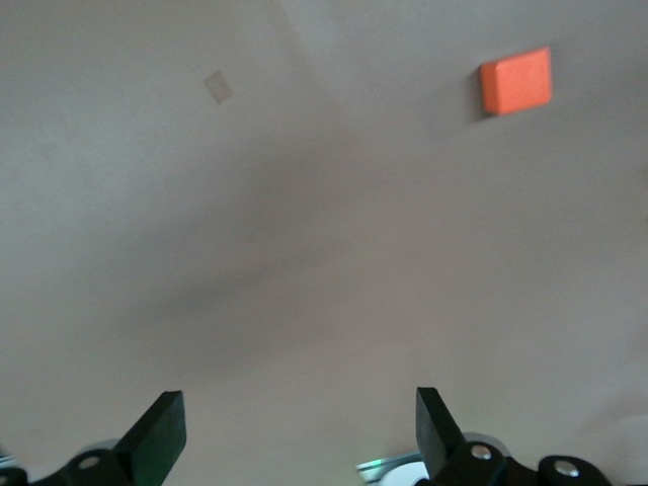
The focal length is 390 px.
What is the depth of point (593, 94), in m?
0.42
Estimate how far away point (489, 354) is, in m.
0.57
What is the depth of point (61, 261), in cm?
53.1
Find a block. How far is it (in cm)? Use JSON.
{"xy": [516, 81], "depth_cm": 37.4}
